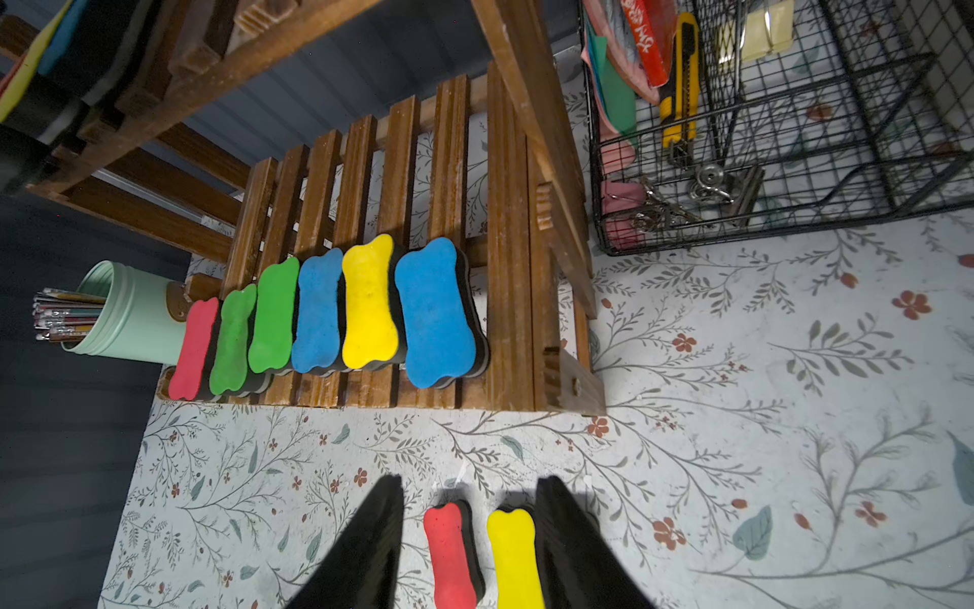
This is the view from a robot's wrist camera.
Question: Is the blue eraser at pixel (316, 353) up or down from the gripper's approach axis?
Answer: down

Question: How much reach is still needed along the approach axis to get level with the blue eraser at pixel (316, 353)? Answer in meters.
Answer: 0.105 meters

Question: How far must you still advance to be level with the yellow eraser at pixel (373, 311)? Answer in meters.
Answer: 0.106 meters

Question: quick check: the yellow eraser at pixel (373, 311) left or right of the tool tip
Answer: left

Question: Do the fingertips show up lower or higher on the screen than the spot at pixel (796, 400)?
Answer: lower

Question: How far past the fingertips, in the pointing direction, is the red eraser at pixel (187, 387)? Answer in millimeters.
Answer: 130 millimeters

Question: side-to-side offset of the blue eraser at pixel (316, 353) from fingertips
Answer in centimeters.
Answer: left by 9.3 centimeters

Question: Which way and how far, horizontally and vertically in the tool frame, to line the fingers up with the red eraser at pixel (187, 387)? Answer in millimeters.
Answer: left by 206 millimeters and down by 76 millimeters

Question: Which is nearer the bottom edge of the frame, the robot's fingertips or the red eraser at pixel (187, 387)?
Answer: the robot's fingertips

